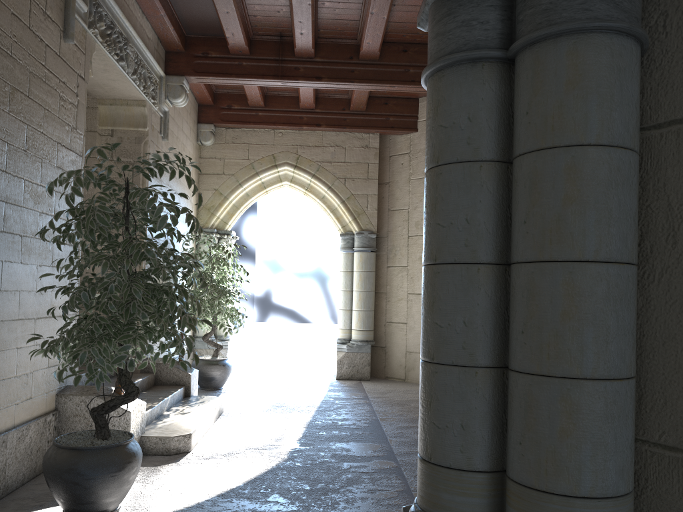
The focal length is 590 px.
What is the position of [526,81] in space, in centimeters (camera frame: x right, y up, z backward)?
(39, 43, -126)

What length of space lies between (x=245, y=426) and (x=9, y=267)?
7.00 feet

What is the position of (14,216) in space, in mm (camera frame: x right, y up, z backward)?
(-1546, 318, -2792)

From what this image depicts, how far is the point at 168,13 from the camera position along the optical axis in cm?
474

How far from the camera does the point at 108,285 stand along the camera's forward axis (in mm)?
2627

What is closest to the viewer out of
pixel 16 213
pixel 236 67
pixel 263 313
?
pixel 16 213

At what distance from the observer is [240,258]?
881 centimetres

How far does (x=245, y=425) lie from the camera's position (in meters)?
4.38

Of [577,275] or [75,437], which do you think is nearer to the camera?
[577,275]

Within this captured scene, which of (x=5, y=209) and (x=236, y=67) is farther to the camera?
(x=236, y=67)

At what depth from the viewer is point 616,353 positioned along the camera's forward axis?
1.17m

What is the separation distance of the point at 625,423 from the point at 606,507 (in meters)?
0.17

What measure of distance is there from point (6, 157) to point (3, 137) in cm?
9

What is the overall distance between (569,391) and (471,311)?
271 mm

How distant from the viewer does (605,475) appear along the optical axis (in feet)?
3.80

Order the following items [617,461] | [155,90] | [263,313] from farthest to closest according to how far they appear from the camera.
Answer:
[263,313] → [155,90] → [617,461]

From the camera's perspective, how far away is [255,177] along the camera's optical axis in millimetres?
6972

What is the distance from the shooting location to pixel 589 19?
3.83 feet

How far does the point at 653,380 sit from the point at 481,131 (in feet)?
2.15

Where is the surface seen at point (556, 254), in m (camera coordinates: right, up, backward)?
(0.43, 0.06, -1.19)

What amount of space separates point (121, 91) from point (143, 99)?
0.69 ft

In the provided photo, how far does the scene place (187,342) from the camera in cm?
260
